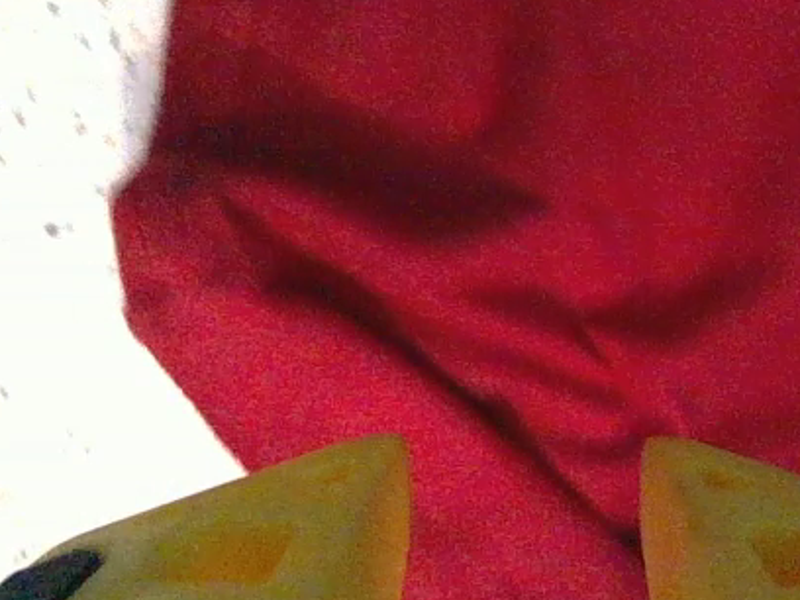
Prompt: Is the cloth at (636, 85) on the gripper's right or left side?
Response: right

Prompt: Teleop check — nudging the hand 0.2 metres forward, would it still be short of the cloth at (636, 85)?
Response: No

